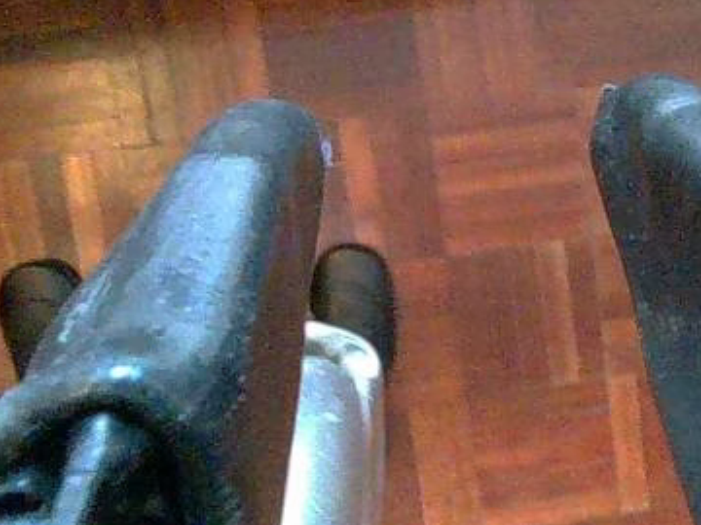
viewer distance to the spot at pixel (499, 35) (millimetres): 667
farther one between the spot at pixel (285, 70) and the spot at pixel (154, 247): spot at pixel (285, 70)
distance camera to the spot at pixel (361, 78) (millimetres): 681
